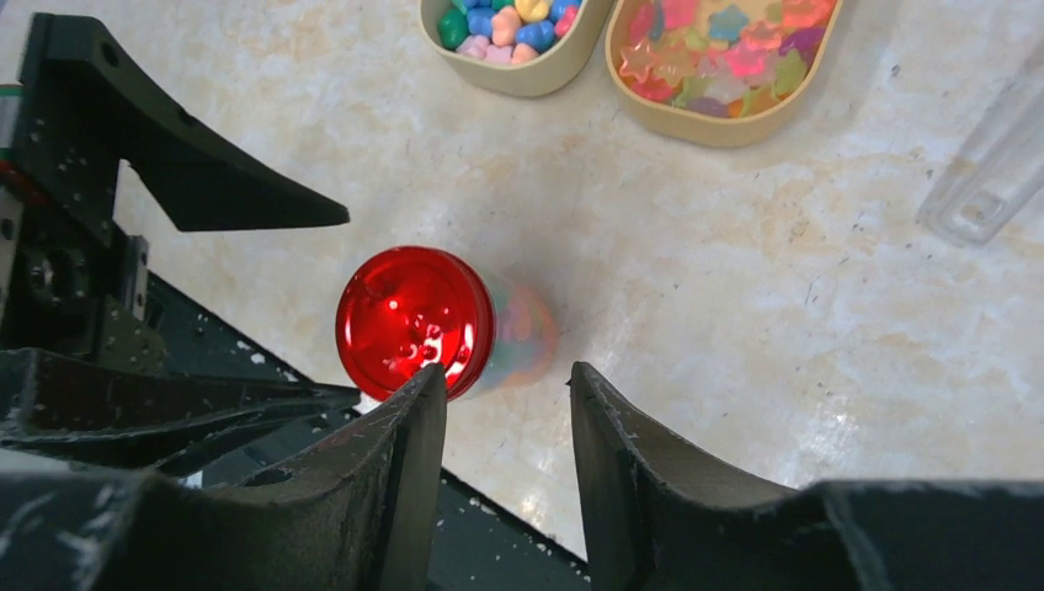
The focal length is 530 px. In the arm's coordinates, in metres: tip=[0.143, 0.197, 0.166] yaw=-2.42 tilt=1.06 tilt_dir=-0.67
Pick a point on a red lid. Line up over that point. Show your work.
Red lid: pixel (415, 308)
Where the gripper would land: (601, 378)
Error right in the image ≈ -0.050 m
Error up in the image ≈ 0.025 m
Image right, in the arm's axes = (cos(yaw), sin(yaw)) = (cos(-2.42), sin(-2.42)) = (-0.751, -0.661)
Image up, in the arm's axes = (-sin(yaw), cos(yaw)) = (0.661, -0.751)
Move = error right × image right + error up × image up = -0.050 × (-0.751, -0.661) + 0.025 × (0.661, -0.751) = (0.054, 0.014) m
Target = tip + move = (0.143, 0.197) + (0.054, 0.014) = (0.197, 0.211) m
Length of the move = √(0.054² + 0.014²) = 0.056 m
Already lined up (within 0.02 m)? 0.056 ≥ 0.02, so no
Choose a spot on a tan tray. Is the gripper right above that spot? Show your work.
Tan tray: pixel (719, 132)
Where the gripper would land: (601, 378)
Error right in the image ≈ 0.067 m
Error up in the image ≈ 0.121 m
Image right, in the arm's axes = (cos(yaw), sin(yaw)) = (cos(-2.42), sin(-2.42)) = (-0.751, -0.661)
Image up, in the arm's axes = (-sin(yaw), cos(yaw)) = (0.661, -0.751)
Move = error right × image right + error up × image up = 0.067 × (-0.751, -0.661) + 0.121 × (0.661, -0.751) = (0.030, -0.135) m
Target = tip + move = (0.143, 0.197) + (0.030, -0.135) = (0.173, 0.062) m
Length of the move = √(0.030² + (-0.135)²) = 0.138 m
Lined up (within 0.02 m)? 0.138 ≥ 0.02, so no
